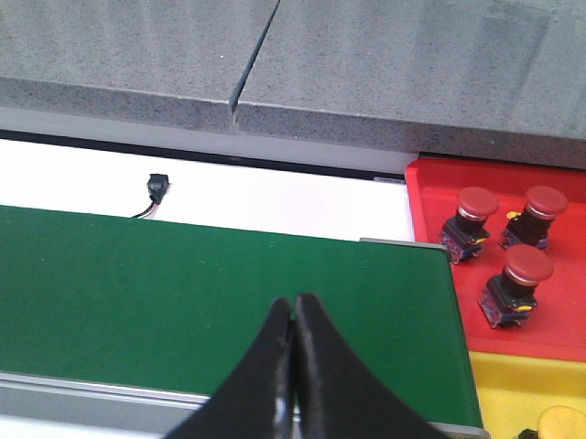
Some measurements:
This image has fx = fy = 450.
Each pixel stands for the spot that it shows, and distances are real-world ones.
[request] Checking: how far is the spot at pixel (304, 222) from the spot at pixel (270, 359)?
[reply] 424 millimetres.
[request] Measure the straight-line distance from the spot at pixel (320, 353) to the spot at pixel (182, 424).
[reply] 29 millimetres.
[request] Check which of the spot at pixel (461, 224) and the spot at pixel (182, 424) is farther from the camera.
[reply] The spot at pixel (461, 224).
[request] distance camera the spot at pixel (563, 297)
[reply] 441 millimetres.
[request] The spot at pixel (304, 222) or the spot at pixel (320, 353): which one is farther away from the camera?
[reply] The spot at pixel (304, 222).
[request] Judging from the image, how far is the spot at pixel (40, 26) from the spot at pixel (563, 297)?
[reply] 708 millimetres.
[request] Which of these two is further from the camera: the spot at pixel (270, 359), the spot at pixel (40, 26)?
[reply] The spot at pixel (40, 26).
